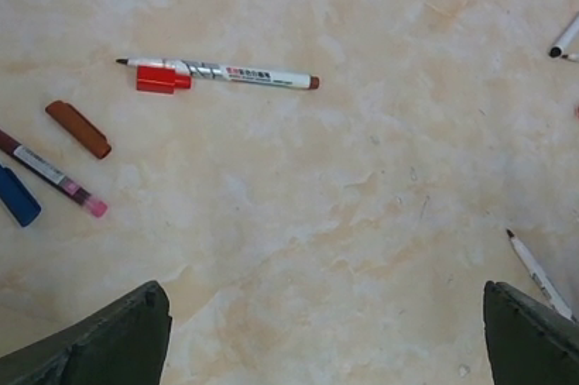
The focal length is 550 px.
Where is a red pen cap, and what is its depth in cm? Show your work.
Location: (161, 81)
Endpoints: (137, 78), (191, 83)
Apparent size = sqrt((191 - 137)^2 + (83 - 78)^2) = 54 px
Actual size ≈ 3.3 cm
Distance = focal length * actual size / apparent size = 550 * 3.3 / 54 = 33.6 cm
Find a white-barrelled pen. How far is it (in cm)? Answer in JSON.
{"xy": [562, 43], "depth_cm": 49.2}
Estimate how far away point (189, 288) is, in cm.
33.4
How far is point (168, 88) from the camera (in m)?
0.354
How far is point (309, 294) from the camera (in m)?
0.361
